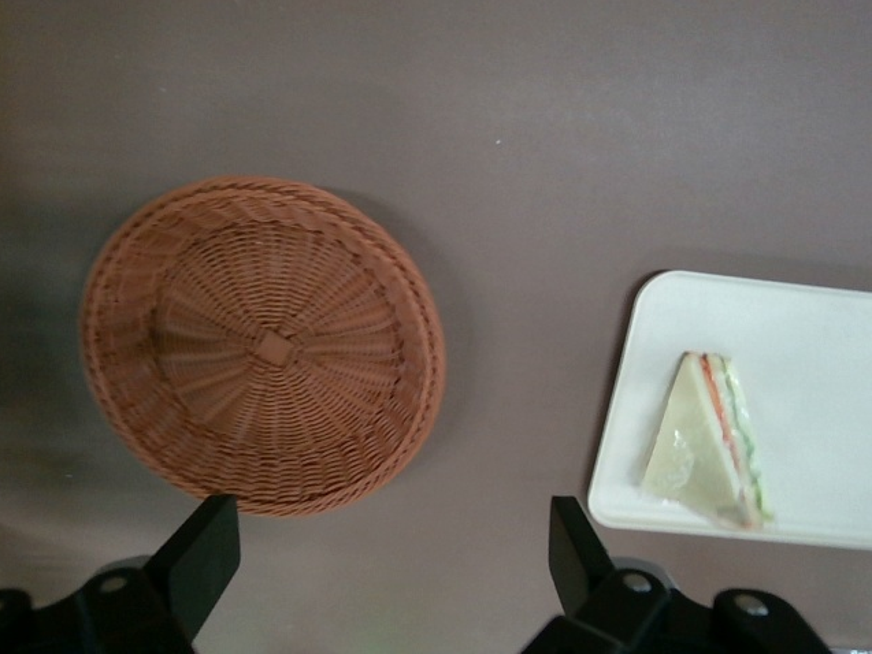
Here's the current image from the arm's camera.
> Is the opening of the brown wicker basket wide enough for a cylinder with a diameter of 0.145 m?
yes
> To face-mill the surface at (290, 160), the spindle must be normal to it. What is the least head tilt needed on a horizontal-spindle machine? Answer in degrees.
90
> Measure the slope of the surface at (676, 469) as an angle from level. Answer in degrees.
2
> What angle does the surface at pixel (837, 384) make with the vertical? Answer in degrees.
90
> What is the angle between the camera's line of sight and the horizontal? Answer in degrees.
72
